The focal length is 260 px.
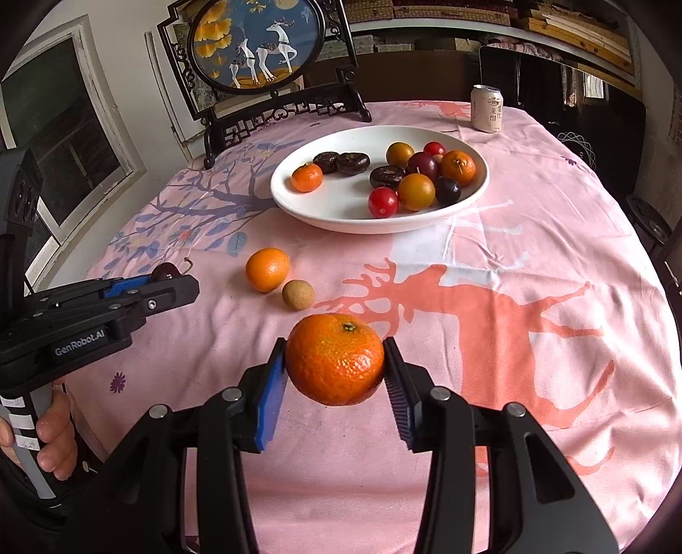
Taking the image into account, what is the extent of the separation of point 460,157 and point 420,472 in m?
0.281

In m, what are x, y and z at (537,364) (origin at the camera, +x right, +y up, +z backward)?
(0.134, -0.058, -0.132)

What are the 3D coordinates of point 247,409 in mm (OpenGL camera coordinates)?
(-28, -41, -71)

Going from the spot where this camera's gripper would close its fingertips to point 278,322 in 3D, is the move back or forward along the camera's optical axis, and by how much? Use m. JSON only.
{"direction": "forward", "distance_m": 0.072}

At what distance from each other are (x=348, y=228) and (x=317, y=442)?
0.165 metres

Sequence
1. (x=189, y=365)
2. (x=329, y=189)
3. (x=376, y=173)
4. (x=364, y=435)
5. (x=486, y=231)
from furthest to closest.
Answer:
1. (x=329, y=189)
2. (x=376, y=173)
3. (x=486, y=231)
4. (x=189, y=365)
5. (x=364, y=435)

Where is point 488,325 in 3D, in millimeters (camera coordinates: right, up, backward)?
(107, -33, -162)

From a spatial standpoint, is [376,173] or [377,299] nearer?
[377,299]

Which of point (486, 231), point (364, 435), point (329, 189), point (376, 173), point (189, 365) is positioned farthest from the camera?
point (329, 189)

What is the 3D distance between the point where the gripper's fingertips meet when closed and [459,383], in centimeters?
8.2

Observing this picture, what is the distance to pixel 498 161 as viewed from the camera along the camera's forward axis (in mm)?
296

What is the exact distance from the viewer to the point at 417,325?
17.5 cm

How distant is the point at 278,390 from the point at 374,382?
1.48 inches

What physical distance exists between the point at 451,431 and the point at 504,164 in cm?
36.9

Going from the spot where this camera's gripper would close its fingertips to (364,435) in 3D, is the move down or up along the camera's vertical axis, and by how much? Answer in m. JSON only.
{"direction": "down", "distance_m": 0.057}

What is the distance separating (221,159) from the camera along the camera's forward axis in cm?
52.7

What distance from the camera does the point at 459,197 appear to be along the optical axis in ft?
0.757

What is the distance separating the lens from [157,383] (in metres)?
0.178

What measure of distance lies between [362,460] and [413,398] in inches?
3.34

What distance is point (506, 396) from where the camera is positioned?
0.415 feet

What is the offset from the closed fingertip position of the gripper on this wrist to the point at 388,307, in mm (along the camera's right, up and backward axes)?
(37, 15, -63)

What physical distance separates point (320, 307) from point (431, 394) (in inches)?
5.45

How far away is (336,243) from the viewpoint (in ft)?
0.816

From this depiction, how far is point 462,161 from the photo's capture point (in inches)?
9.24

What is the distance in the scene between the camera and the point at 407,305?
18.9 cm

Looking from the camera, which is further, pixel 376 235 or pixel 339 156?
pixel 339 156

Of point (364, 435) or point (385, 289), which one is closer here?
point (364, 435)
